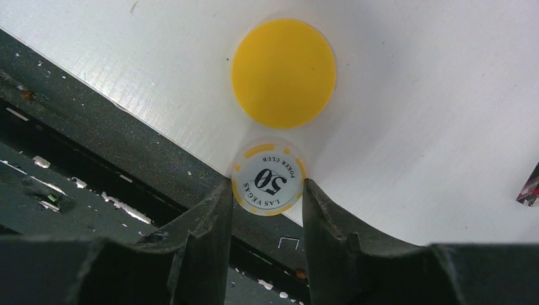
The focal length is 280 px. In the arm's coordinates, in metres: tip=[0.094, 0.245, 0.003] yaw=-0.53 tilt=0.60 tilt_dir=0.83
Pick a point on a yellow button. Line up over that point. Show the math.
Yellow button: at (283, 63)
Spot straight below the gripper: (268, 183)
Gap right in the image ≈ 0.006 m
Gap up in the image ≈ 0.063 m
Image right, in the arm's axes = (cos(yaw), sin(yaw)) = (cos(-0.53), sin(-0.53)) = (0.863, -0.506)
Image up, in the arm's axes = (-sin(yaw), cos(yaw)) = (0.506, 0.863)
Move = gap right · image right + gap up · image up = 0.006 · (0.863, -0.506) + 0.063 · (0.506, 0.863) = (0.037, 0.051) m
Goal = tip + move = (0.094, 0.245) + (0.037, 0.051) = (0.131, 0.296) m
Distance to move = √(0.037² + 0.051²) = 0.063 m
Lined up to begin with (within 0.02 m)? 0.063 ≥ 0.02, so no
